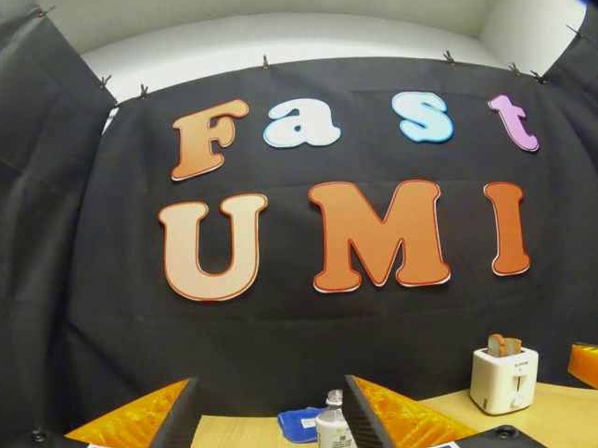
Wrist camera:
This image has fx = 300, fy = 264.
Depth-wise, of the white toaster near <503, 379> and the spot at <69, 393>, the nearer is the white toaster near <503, 379>.
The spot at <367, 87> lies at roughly 0.829 m from the camera.
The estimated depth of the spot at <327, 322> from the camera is 0.614 m.
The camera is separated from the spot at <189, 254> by 0.651 m.
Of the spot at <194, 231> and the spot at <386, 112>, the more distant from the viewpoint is the spot at <386, 112>.
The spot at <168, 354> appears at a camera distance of 0.577 m.
